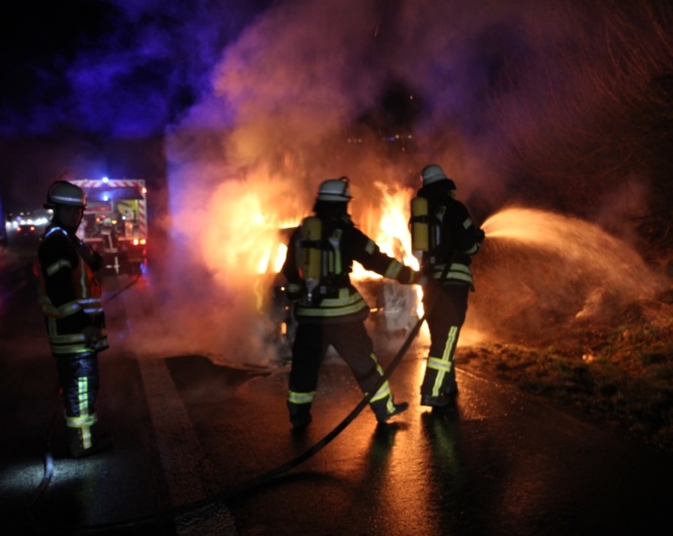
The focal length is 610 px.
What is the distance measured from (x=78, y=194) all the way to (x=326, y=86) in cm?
710

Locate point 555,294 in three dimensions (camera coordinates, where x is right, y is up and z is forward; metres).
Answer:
(2.99, -0.37, 8.35)

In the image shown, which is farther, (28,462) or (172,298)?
(172,298)

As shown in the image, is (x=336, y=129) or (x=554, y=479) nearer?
(x=554, y=479)

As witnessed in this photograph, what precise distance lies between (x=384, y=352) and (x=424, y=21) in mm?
5634

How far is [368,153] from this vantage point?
1205cm

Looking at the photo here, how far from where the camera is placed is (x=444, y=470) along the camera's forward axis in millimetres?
3643

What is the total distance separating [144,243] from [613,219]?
13678 mm

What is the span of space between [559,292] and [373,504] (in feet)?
19.3

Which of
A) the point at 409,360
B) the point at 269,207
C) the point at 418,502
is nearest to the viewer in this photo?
the point at 418,502

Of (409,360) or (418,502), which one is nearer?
(418,502)

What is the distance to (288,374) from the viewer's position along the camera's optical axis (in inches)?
233

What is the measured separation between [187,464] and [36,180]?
82.3 feet

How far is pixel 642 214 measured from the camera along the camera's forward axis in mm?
7941

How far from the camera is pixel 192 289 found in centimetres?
1263

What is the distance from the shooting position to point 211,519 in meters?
3.17

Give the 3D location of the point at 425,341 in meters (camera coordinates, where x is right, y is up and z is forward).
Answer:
(1.04, -0.86, 7.17)

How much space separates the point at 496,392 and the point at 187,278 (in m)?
10.4

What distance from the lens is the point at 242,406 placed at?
4.99 metres

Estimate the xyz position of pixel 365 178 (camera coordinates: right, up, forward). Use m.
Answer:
(0.56, 1.74, 11.96)

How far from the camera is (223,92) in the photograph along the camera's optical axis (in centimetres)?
1023

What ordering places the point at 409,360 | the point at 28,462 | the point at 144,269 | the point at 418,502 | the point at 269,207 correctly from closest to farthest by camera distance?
the point at 418,502 < the point at 28,462 < the point at 409,360 < the point at 269,207 < the point at 144,269

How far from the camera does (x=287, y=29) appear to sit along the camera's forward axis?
31.8ft
